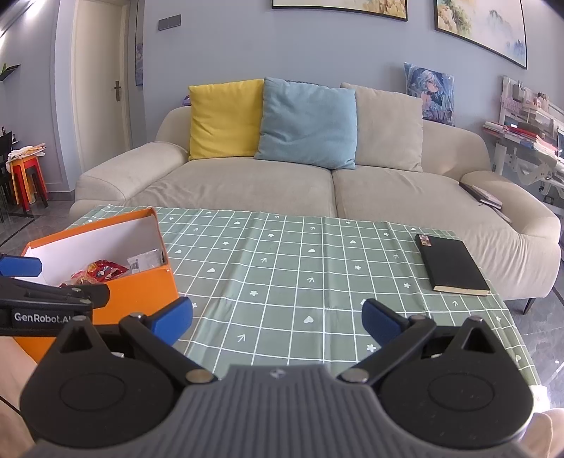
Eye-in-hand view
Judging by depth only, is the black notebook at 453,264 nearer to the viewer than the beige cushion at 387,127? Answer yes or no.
Yes.
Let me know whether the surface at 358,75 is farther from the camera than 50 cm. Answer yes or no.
Yes.
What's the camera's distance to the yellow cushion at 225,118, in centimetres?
115.4 cm.
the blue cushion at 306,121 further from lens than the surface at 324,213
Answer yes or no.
Yes.
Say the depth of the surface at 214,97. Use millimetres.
1128 mm.
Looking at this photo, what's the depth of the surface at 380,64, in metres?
1.176 m.
